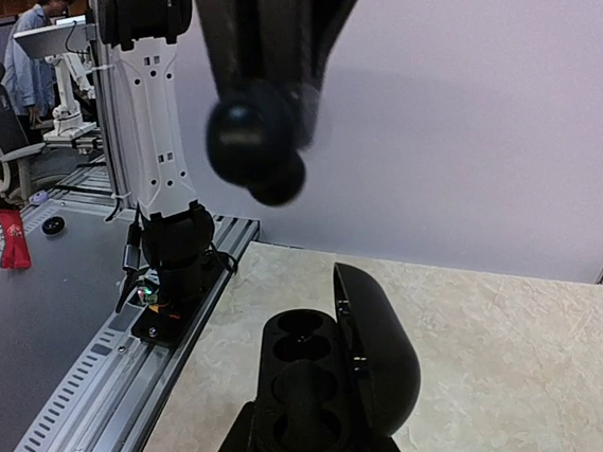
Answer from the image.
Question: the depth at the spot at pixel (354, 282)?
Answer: It's 103 millimeters away.

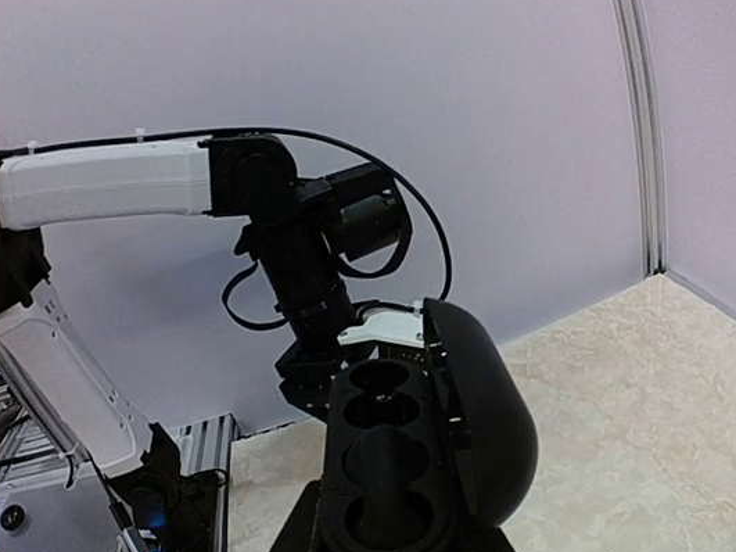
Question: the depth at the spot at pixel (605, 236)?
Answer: It's 670 millimeters away.

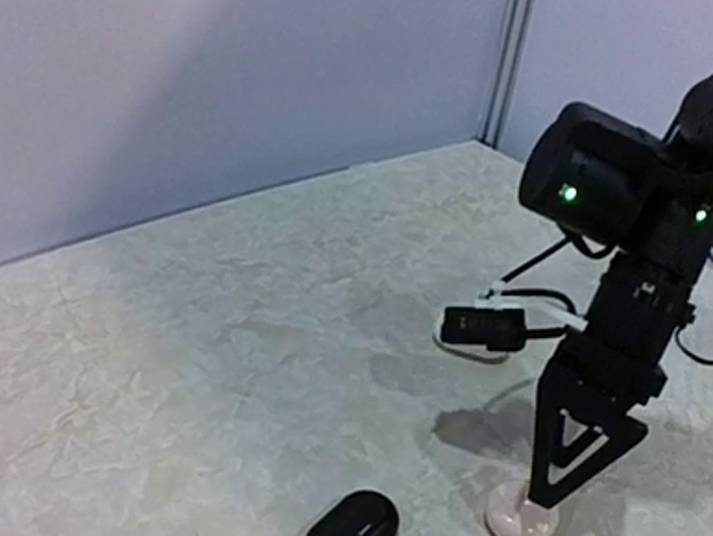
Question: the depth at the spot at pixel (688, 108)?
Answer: It's 327 millimeters away.

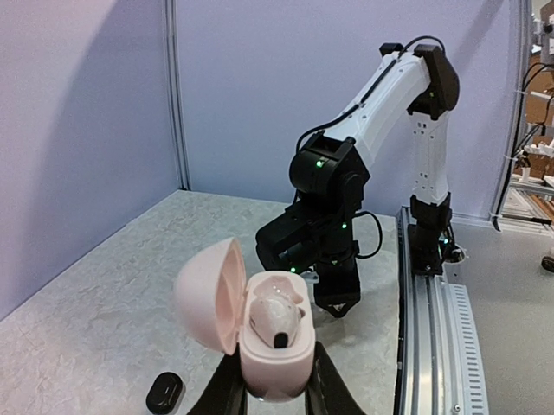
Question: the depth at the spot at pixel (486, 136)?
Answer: It's 641 millimeters away.

